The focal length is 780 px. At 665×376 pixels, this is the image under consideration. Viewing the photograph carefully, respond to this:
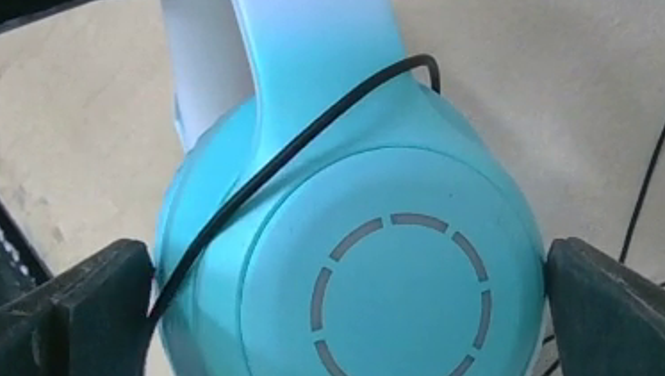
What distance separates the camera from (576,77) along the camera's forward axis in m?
0.231

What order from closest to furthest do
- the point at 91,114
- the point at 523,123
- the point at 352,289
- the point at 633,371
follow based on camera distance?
the point at 633,371 < the point at 352,289 < the point at 523,123 < the point at 91,114

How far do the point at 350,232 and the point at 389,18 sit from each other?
0.042m

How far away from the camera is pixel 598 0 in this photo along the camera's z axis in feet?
0.744

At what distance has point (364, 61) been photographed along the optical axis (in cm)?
14.1

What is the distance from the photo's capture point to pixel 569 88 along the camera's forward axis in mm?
232

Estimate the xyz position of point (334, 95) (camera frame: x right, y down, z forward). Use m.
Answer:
(0.000, -0.017, 0.140)

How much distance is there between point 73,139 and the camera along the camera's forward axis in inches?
14.55

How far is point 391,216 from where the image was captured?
129mm

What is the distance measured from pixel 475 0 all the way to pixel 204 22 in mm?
87

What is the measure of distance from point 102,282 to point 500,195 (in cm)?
6.7

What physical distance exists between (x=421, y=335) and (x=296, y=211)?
0.030 metres

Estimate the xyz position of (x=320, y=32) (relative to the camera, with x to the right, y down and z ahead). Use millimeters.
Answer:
(-2, -28, 141)

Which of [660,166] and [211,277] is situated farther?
[660,166]

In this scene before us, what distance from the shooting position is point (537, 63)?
23.8 cm

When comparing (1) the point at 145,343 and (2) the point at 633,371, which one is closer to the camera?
(2) the point at 633,371

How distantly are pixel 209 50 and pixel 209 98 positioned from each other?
0.015 meters

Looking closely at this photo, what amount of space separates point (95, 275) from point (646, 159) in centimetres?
16.3

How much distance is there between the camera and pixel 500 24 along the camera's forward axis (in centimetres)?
24.4

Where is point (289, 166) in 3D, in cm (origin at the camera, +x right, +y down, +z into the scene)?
(-0.7, -0.4, 13.0)

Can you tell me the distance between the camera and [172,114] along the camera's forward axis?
33.0cm

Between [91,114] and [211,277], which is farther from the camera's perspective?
[91,114]

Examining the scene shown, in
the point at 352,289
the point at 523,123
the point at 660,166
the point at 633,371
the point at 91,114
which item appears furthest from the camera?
the point at 91,114
